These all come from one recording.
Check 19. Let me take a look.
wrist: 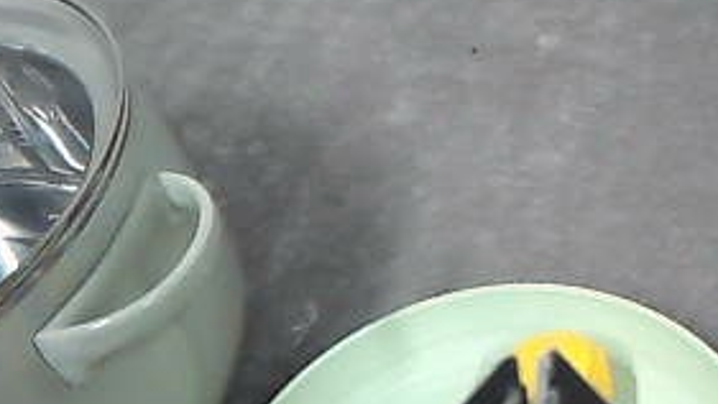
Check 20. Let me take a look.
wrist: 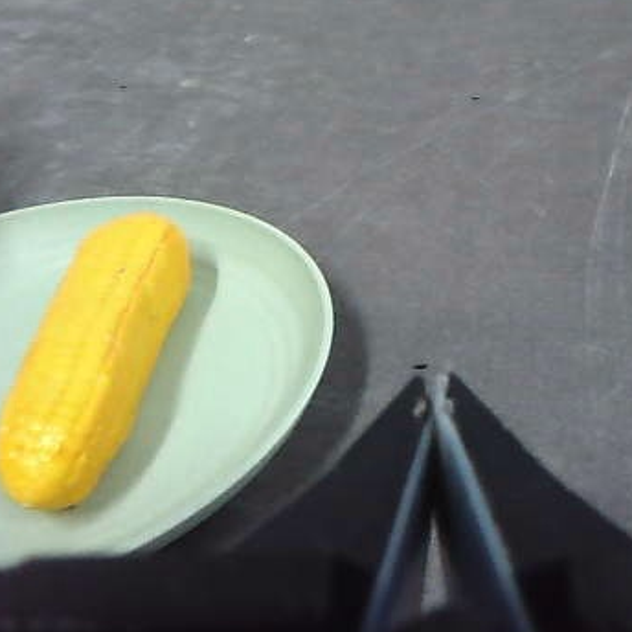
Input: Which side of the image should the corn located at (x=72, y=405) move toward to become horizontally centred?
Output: right
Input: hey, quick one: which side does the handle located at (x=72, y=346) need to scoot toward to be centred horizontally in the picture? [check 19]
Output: right
